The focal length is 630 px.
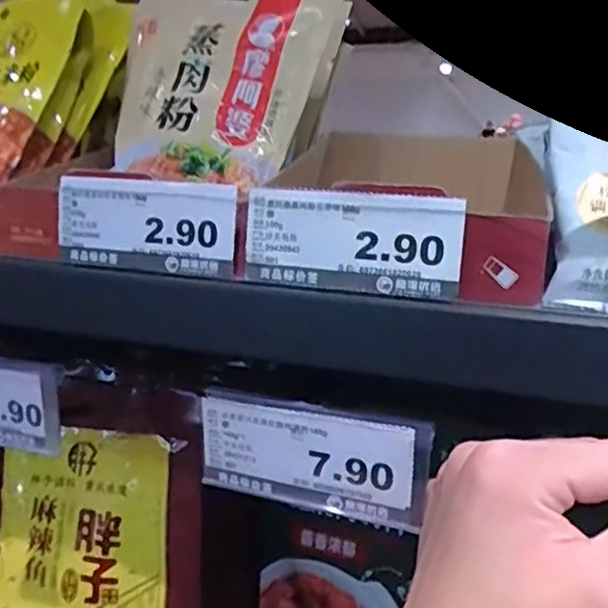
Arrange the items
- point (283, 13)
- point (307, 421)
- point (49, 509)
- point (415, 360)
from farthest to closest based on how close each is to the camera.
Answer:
1. point (49, 509)
2. point (283, 13)
3. point (307, 421)
4. point (415, 360)

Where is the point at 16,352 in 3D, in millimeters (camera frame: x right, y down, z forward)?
(-132, 22, 289)

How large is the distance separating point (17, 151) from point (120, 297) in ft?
0.50

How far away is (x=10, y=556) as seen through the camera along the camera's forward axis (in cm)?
40.0

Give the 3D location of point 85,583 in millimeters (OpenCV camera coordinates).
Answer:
(-132, 168, 382)

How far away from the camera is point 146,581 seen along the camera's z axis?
1.233ft

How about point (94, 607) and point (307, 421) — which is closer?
point (307, 421)

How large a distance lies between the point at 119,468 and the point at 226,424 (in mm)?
144

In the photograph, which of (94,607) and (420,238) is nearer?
(420,238)

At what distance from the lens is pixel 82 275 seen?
0.887 feet

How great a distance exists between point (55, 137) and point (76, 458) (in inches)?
7.84

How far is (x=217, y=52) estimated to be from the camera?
0.36m

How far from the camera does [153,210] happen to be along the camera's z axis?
28.3 cm

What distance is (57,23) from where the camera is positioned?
1.247 ft

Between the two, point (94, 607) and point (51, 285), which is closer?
point (51, 285)

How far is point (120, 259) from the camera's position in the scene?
28.8 centimetres

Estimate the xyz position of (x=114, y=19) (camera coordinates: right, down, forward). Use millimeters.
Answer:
(-122, -183, 400)

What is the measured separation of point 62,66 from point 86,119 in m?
0.03

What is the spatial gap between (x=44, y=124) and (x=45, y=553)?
0.857ft

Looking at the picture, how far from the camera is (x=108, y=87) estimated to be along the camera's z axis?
397 millimetres

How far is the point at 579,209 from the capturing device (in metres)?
0.26

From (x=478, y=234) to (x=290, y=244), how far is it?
0.254ft

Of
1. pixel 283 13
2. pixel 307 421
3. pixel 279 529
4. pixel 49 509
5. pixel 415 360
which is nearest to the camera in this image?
pixel 415 360
